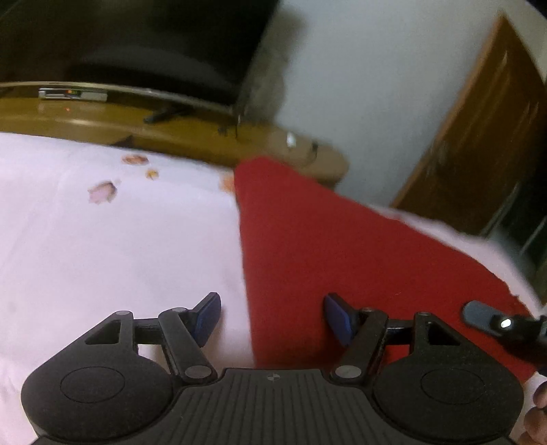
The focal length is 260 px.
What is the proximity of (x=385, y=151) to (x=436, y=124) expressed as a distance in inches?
13.59

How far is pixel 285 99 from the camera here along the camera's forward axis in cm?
90.0

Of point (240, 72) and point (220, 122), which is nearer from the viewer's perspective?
point (240, 72)

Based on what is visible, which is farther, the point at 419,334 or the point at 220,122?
the point at 220,122

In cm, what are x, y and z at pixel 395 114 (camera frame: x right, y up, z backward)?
(56.4, 57.2, -99.8)

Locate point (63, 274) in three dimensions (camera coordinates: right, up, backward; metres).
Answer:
(-0.148, -0.025, -0.138)

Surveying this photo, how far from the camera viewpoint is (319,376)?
0.064 meters

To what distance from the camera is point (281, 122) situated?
0.966 m

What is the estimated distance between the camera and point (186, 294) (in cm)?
17.7

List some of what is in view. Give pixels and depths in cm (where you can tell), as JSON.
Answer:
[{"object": "pale pink bedsheet", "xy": [102, 246], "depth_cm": 17.1}, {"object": "long wooden bench", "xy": [170, 130], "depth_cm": 56.9}, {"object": "red cloth", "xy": [325, 246]}, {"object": "white wall", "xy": [376, 68], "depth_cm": 83.7}]

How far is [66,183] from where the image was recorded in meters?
0.198

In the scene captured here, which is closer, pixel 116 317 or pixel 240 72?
pixel 116 317

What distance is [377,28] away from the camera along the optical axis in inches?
27.82

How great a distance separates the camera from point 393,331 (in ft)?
0.305

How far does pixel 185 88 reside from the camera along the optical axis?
58.4 centimetres

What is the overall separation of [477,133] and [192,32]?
135.9 cm

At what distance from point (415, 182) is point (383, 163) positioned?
19.6 cm

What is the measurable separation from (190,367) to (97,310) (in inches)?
4.49
